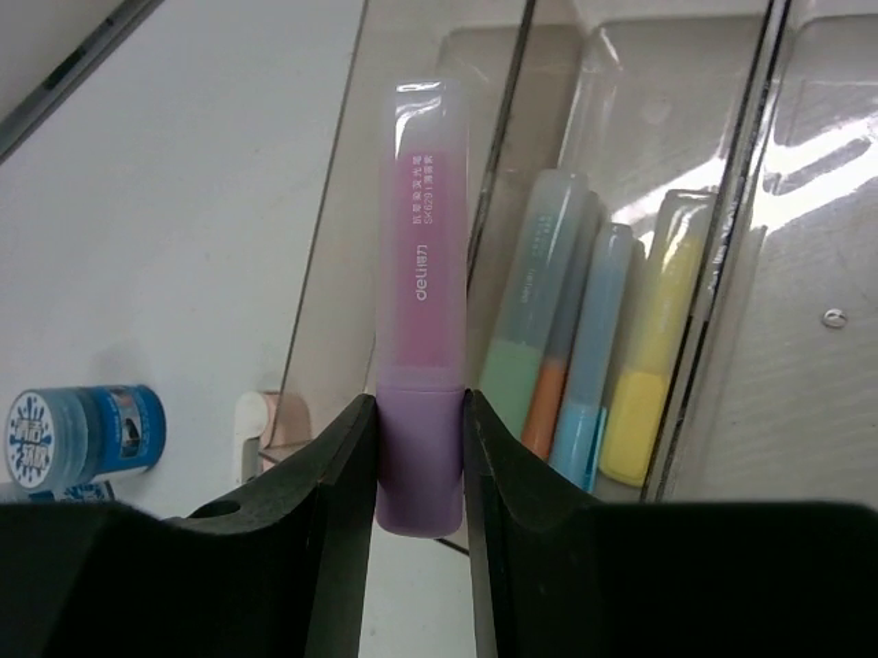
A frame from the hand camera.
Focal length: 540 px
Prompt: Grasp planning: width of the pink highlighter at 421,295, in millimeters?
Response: roughly 21 mm

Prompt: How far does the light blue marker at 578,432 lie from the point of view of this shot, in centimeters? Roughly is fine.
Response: roughly 22 cm

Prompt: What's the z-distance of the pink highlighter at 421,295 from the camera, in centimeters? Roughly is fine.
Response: roughly 13 cm

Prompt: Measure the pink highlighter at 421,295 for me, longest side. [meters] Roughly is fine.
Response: roughly 0.11 m

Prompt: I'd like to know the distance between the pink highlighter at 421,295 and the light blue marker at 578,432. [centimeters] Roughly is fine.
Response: roughly 11 cm

